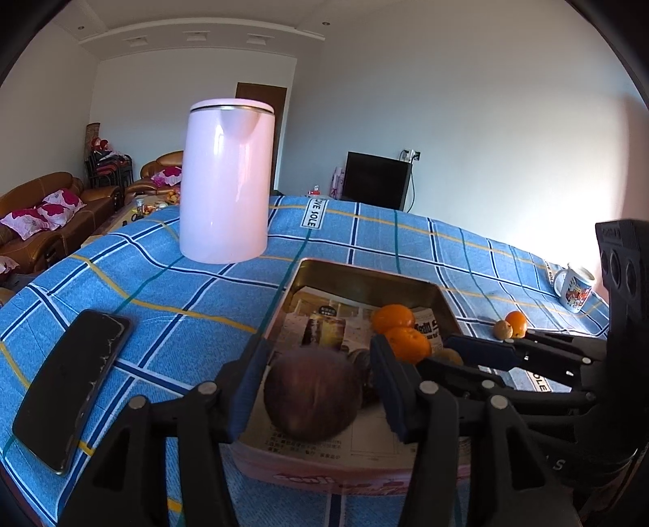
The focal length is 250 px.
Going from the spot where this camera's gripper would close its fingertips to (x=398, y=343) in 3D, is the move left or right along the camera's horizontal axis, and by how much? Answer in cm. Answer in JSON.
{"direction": "right", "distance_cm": 6.1}

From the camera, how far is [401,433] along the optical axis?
6.4cm

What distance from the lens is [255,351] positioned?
10.2 cm

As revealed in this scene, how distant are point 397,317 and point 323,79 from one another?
352.8 cm

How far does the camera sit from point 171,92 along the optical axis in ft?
8.360

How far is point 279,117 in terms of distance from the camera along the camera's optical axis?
3.681 meters

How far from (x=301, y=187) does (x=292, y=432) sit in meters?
3.617

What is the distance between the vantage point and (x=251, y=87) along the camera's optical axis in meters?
3.156

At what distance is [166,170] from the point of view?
2.685 m

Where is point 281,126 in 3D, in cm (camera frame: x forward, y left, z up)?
(377.5, 63.8, 267.8)

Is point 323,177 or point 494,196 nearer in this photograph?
point 494,196

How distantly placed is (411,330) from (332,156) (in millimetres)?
2824

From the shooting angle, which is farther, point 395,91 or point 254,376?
point 395,91

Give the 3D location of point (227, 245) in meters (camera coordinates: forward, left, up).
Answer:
(0.307, 0.117, 0.042)

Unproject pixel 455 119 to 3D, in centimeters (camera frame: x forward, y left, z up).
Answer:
(120.3, -91.4, 104.6)

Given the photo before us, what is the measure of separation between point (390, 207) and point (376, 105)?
1.081m

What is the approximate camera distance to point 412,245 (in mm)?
428

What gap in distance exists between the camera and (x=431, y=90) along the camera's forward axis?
50.66 inches

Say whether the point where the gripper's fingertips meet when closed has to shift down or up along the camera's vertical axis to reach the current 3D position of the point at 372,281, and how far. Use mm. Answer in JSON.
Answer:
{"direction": "up", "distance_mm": 31}

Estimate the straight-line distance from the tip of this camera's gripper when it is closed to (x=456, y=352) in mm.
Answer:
95

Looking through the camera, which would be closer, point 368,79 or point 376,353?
point 376,353

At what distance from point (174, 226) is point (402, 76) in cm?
217.0

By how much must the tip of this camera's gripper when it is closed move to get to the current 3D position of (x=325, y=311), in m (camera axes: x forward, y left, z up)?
(0.119, -0.009, 0.000)

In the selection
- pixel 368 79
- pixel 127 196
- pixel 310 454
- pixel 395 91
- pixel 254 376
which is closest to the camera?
pixel 254 376

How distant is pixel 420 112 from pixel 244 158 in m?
1.823

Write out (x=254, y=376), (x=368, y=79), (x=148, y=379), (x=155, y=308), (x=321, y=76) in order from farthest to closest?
(x=321, y=76) > (x=368, y=79) > (x=155, y=308) > (x=148, y=379) > (x=254, y=376)

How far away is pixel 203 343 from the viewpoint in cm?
18.1
